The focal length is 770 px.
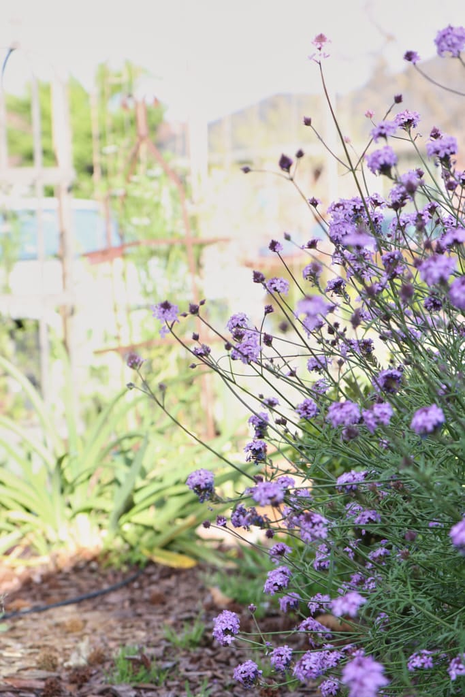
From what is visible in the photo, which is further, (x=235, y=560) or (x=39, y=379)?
(x=39, y=379)

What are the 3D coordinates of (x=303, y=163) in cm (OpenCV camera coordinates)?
(79, -206, 852)

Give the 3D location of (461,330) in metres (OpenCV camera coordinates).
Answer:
(0.45, -0.04, 1.51)

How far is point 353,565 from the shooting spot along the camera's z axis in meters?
1.43

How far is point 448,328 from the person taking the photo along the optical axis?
4.83 ft

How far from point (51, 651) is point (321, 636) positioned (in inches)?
43.8

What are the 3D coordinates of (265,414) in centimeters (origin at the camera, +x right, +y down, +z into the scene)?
(7, 14, 160)

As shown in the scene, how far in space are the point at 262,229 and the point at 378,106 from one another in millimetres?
5476

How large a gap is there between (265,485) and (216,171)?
4.72 metres

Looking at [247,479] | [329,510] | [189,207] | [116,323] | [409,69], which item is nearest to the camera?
[329,510]

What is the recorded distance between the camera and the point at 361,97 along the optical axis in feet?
36.9

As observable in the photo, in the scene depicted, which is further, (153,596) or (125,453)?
(125,453)

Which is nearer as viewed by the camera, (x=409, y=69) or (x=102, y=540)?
(x=102, y=540)

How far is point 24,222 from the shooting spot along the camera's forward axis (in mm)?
5066

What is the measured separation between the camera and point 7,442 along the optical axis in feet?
11.4

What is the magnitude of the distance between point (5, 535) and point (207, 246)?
252cm

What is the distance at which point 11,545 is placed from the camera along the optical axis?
3350 millimetres

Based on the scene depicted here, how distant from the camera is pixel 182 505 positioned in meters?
3.18

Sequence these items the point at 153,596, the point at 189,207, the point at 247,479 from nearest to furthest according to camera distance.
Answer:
the point at 153,596 → the point at 247,479 → the point at 189,207

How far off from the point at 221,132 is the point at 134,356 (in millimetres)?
11236

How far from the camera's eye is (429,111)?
1048 centimetres

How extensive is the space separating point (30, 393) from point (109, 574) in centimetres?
88

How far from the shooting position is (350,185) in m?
8.74
